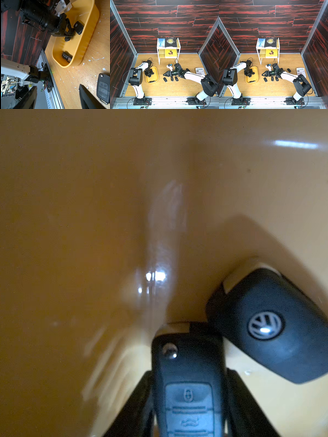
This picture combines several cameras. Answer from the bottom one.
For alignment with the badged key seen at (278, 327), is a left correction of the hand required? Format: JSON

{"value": false}

